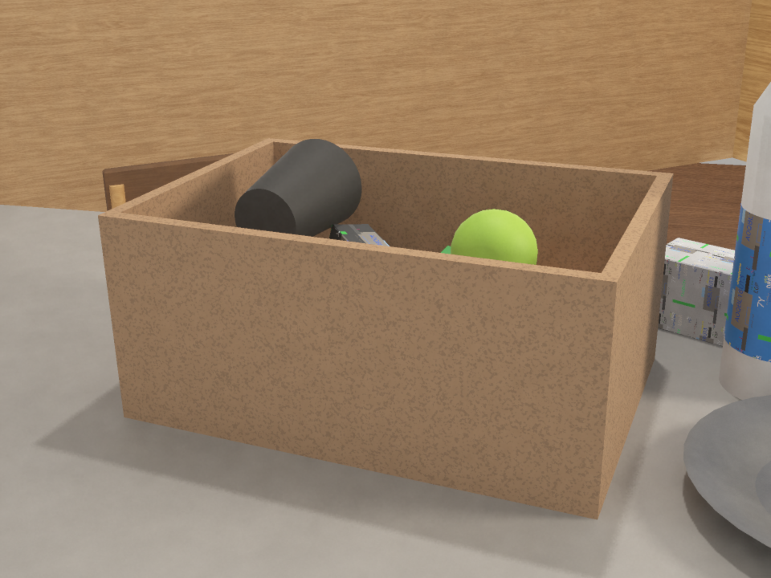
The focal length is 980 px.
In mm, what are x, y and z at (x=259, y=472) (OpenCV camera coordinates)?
(-91, 133, 707)

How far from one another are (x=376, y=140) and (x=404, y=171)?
3.437 meters

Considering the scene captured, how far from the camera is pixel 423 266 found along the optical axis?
631mm

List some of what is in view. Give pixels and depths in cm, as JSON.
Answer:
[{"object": "cup", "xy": [303, 191], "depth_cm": 76.7}]

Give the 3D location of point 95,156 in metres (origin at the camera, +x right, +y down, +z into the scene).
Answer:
(-1.127, -0.513, 3.790)

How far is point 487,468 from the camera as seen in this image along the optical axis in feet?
2.190

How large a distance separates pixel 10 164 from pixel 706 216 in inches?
113.72

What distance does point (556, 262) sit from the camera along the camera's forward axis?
86.2 centimetres

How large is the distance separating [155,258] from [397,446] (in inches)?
8.78

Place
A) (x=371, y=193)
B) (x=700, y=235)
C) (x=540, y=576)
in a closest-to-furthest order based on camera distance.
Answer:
(x=540, y=576) < (x=371, y=193) < (x=700, y=235)

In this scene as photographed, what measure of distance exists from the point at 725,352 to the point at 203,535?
1.477 ft

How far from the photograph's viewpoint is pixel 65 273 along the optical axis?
42.82 inches

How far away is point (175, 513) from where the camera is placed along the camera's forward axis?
2.171ft

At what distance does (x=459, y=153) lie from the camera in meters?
4.484

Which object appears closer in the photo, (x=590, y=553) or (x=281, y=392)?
(x=590, y=553)

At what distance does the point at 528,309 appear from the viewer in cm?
61.4

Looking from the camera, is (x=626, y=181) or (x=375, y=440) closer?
(x=375, y=440)

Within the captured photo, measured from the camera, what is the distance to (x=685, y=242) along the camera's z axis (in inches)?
37.23
